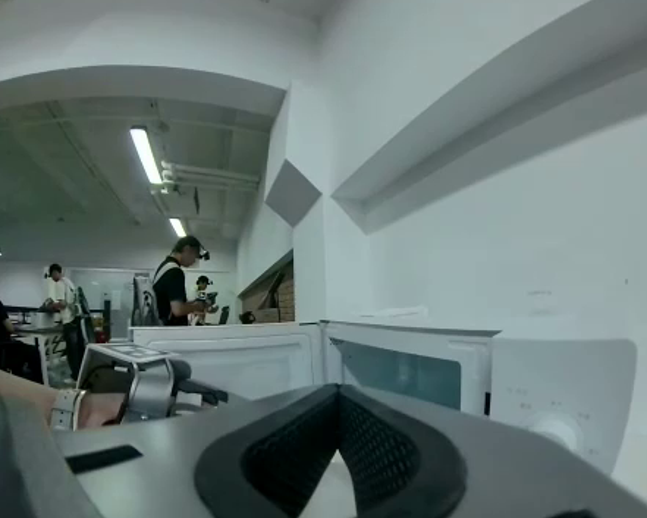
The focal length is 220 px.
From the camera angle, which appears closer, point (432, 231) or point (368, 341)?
point (368, 341)

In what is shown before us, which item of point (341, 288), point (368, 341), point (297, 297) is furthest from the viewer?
point (297, 297)

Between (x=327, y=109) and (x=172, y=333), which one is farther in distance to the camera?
(x=327, y=109)

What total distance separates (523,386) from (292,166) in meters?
0.96

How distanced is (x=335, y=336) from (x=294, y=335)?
0.08 metres

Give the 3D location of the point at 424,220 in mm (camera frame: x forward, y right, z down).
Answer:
(661, 321, -127)

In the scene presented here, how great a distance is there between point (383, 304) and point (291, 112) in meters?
0.96

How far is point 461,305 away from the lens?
51.8cm

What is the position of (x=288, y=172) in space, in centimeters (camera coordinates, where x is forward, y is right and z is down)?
(93.4, -15.5, -37.4)

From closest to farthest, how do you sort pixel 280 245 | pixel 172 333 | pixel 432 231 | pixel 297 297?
pixel 172 333, pixel 432 231, pixel 297 297, pixel 280 245

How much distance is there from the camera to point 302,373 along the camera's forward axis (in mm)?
403

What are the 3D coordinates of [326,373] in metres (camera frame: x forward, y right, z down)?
(0.414, 0.003, 0.232)

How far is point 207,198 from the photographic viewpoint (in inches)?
157.93

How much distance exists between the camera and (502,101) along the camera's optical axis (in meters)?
0.39

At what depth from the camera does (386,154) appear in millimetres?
649

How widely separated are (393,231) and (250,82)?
1.08 metres

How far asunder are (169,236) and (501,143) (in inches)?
231.41

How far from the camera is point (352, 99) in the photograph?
797 mm

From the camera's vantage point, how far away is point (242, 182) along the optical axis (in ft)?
10.59

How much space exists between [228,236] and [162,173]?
2358 millimetres

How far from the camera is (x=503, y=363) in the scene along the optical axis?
0.378 ft

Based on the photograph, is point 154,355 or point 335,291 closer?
point 154,355

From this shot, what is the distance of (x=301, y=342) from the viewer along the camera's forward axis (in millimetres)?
412
